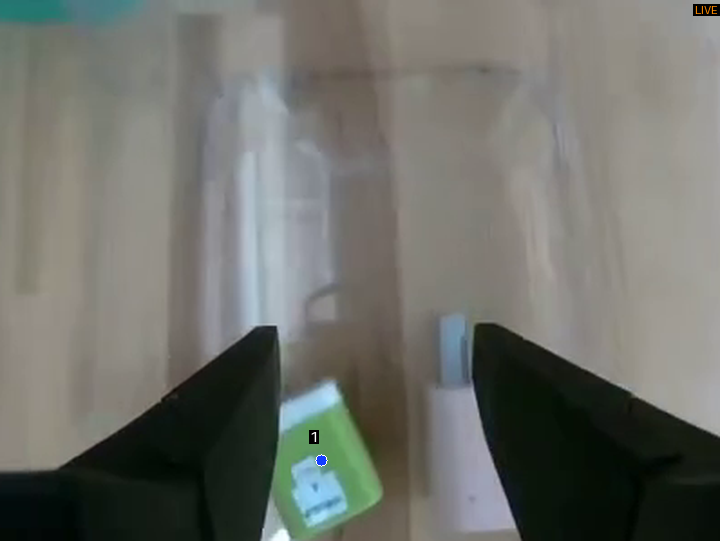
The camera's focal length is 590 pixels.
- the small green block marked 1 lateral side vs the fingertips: Left.
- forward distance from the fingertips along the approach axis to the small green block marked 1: 5.1 centimetres.
